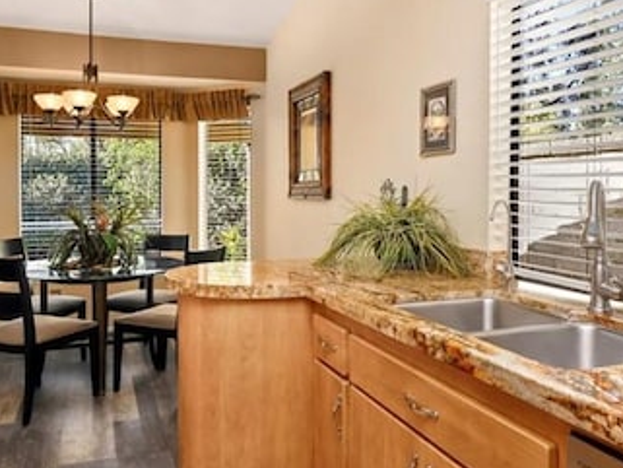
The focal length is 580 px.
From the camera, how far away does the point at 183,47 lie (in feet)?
15.1

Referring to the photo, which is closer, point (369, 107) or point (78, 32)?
point (369, 107)

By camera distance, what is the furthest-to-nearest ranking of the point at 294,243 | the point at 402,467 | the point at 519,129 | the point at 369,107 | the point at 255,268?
the point at 294,243 → the point at 369,107 → the point at 255,268 → the point at 519,129 → the point at 402,467

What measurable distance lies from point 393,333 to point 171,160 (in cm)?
419

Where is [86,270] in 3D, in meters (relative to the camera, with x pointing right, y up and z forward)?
(-1.45, -0.23, 3.75)

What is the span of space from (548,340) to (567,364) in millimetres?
75

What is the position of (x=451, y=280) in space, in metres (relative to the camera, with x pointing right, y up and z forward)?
(0.51, -0.16, 2.21)

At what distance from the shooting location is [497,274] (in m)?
2.23

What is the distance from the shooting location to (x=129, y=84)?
490 centimetres

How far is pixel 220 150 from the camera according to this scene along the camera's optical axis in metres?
5.32

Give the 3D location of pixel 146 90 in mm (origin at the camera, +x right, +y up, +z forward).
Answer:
(-1465, 1279, 5010)

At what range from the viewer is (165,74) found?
4.55m

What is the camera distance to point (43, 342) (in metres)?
3.33

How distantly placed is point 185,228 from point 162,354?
1589 mm

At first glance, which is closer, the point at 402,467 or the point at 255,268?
the point at 402,467

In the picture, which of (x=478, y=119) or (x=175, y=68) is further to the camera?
(x=175, y=68)

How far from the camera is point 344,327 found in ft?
6.37

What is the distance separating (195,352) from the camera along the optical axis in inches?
85.4

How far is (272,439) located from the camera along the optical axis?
2.17 metres

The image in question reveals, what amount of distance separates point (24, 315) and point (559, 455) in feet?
9.64

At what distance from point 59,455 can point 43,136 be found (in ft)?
10.1

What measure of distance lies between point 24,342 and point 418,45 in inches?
104

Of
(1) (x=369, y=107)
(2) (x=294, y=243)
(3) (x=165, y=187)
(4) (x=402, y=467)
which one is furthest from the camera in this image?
(3) (x=165, y=187)
